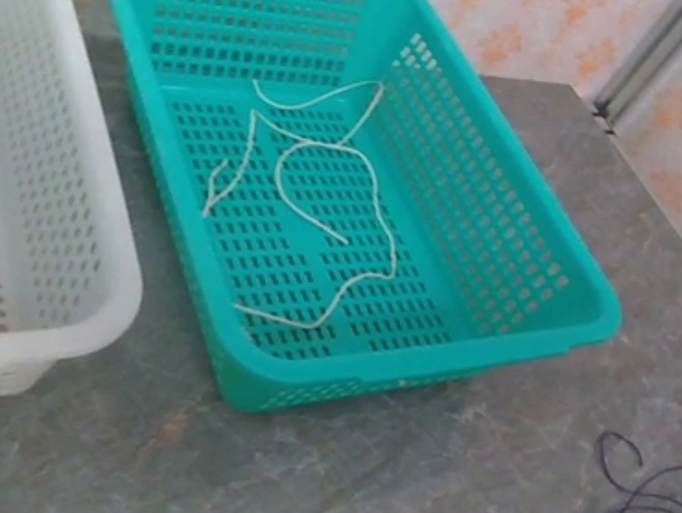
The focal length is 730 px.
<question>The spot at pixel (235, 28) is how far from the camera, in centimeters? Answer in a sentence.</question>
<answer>The spot at pixel (235, 28) lies at roughly 56.8 centimeters from the camera.</answer>
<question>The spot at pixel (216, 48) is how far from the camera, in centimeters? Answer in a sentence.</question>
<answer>The spot at pixel (216, 48) lies at roughly 57.0 centimeters from the camera.</answer>
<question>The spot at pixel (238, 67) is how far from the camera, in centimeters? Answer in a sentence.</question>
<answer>The spot at pixel (238, 67) lies at roughly 58.8 centimeters from the camera.</answer>
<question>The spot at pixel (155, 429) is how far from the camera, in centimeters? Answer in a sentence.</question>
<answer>The spot at pixel (155, 429) lies at roughly 39.0 centimeters from the camera.</answer>
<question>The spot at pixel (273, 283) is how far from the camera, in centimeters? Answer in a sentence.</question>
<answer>The spot at pixel (273, 283) lies at roughly 48.8 centimeters from the camera.</answer>
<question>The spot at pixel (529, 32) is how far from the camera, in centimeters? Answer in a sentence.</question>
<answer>The spot at pixel (529, 32) lies at roughly 76.9 centimeters from the camera.</answer>
